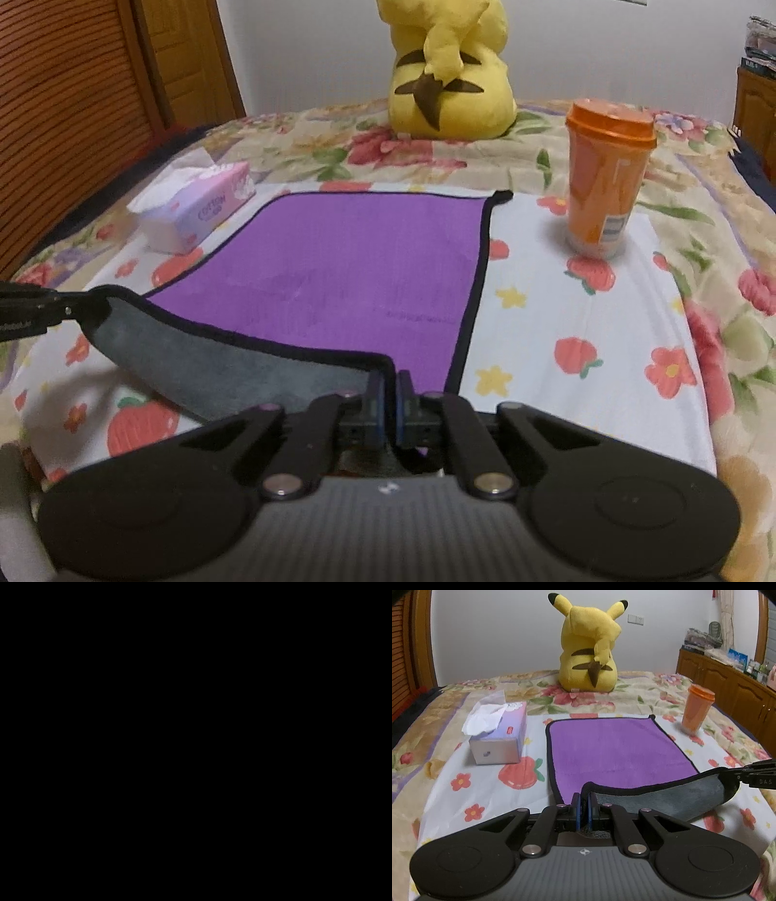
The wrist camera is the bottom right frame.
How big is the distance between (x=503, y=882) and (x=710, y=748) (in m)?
0.51

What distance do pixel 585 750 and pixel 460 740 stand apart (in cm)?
30.8

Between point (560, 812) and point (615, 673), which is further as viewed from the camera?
point (615, 673)

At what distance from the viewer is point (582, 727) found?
0.41 m

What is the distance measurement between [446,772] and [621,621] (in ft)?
5.70

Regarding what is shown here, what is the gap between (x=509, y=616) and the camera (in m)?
1.06

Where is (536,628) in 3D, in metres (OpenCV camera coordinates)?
(-0.422, -1.086, 1.196)

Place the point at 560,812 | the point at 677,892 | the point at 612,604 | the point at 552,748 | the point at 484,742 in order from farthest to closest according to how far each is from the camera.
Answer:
the point at 612,604 > the point at 552,748 > the point at 484,742 > the point at 560,812 > the point at 677,892

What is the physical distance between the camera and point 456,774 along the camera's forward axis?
26.1 centimetres

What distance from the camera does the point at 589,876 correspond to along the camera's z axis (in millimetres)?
47

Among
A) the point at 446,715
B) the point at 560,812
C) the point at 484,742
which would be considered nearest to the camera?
the point at 560,812

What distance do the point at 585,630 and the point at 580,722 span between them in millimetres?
358

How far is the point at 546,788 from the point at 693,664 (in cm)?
187.5

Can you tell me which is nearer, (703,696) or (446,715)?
(703,696)

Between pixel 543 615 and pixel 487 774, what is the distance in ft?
4.93

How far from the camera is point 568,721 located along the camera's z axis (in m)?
0.42

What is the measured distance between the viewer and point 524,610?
1059 millimetres

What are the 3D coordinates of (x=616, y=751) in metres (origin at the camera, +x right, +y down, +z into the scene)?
(0.059, -0.007, 0.344)

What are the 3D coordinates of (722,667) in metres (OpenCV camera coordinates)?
(1.159, -0.750, 1.041)

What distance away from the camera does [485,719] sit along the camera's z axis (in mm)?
283

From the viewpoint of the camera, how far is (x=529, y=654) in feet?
4.38

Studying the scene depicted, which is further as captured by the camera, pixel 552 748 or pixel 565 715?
pixel 565 715

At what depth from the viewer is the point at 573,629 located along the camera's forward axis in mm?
505
